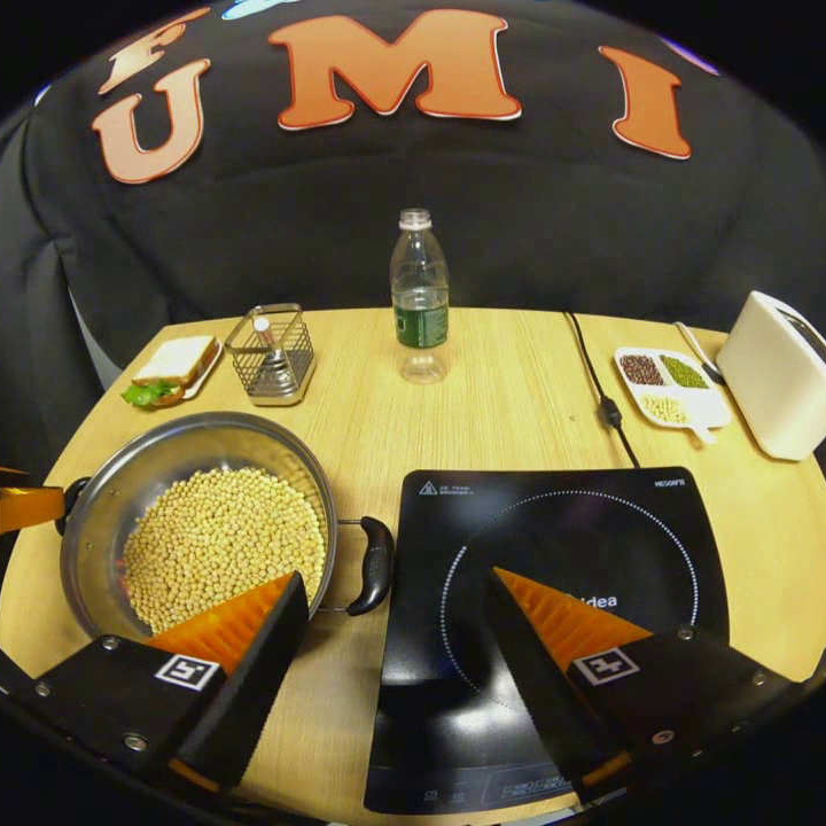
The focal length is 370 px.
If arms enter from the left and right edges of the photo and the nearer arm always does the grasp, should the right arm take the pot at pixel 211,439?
no

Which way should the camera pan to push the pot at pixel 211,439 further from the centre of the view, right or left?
right

